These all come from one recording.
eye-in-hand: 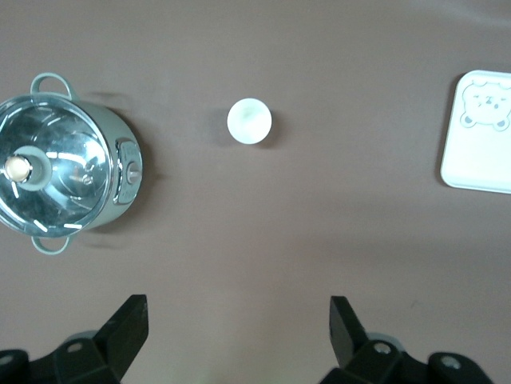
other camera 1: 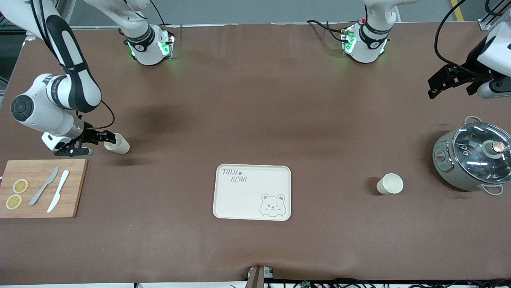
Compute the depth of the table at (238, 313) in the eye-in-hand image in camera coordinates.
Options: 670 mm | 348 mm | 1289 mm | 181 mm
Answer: 670 mm
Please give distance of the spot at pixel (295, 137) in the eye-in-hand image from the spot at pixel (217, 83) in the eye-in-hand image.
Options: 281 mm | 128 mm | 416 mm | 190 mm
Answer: 190 mm
